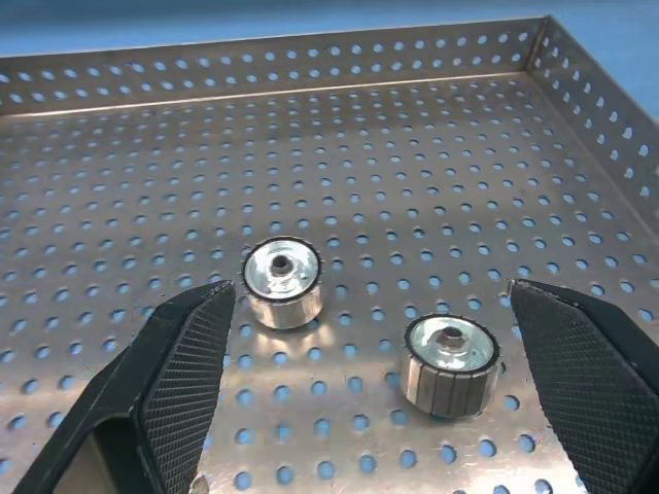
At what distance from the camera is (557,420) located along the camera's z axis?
0.271 feet

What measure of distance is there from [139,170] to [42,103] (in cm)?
11.3

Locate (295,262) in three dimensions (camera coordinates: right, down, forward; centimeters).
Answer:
(-1.3, 0.8, 19.2)

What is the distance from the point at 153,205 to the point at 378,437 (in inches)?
7.56

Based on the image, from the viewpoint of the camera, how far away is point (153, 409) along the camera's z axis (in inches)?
2.39

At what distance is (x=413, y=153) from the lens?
0.927 feet

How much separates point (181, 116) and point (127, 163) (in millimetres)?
59

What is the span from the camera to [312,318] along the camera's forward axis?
20.3 cm

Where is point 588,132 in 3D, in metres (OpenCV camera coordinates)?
(0.183, -0.079, 0.277)

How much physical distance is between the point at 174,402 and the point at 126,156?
0.267 metres

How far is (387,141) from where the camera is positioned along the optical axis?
292mm

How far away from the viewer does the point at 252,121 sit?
0.309 metres

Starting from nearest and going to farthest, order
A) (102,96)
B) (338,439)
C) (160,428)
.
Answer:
1. (160,428)
2. (338,439)
3. (102,96)

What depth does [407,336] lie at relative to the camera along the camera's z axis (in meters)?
0.169

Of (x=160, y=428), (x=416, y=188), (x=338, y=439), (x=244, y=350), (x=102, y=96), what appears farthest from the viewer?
(x=102, y=96)

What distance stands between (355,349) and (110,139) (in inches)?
9.54

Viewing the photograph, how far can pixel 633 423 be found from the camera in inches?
2.43

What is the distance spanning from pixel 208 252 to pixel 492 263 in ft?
0.522

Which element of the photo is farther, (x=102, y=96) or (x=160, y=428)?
(x=102, y=96)

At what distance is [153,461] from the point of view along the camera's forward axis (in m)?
0.061

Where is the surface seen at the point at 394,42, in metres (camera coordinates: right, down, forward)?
(0.055, -0.156, 0.309)

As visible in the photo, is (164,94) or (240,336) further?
(164,94)

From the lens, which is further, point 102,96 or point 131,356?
point 102,96
